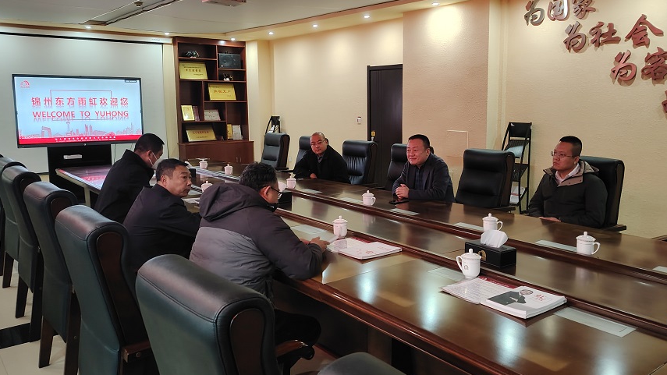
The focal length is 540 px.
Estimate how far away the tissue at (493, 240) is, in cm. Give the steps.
Opposite edges: (480, 238), (507, 238)
Physical size ~ 14.0 cm
Apparent size = 507 - 480 = 27 px
Depth = focal length * physical size / apparent size = 540 * 14.0 / 27 = 280.0 cm
